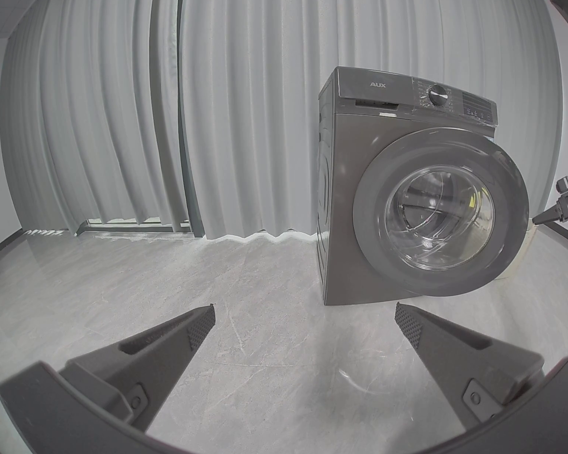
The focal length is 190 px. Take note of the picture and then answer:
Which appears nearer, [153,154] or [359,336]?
[359,336]

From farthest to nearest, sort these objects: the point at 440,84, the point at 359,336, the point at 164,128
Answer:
the point at 164,128 > the point at 359,336 > the point at 440,84

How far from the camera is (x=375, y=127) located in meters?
0.428

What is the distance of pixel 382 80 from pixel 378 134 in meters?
0.145

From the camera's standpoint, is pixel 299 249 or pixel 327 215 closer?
pixel 327 215

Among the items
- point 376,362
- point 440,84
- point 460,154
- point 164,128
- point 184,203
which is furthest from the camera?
point 184,203

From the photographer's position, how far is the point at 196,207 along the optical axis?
3.888 ft

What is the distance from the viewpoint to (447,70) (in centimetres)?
68.5

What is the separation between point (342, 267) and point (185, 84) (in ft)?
3.787

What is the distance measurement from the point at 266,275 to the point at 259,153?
659 mm

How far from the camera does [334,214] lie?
558 mm

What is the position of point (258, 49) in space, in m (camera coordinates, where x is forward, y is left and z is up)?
(0.729, 0.145, 0.880)

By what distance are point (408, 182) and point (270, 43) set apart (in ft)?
3.065

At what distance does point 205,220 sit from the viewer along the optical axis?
1.181 m

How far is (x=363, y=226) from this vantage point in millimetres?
531

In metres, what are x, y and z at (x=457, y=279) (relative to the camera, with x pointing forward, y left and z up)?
(0.411, -0.485, -0.159)

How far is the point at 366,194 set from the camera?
49.0cm

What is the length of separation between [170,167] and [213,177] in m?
0.292

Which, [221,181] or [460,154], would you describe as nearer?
[460,154]

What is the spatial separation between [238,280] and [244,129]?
2.619ft

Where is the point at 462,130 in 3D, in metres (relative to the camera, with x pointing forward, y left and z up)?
(0.392, -0.537, 0.284)

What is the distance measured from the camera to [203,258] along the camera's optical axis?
111.7 centimetres

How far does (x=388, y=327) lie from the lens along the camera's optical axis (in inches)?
25.20
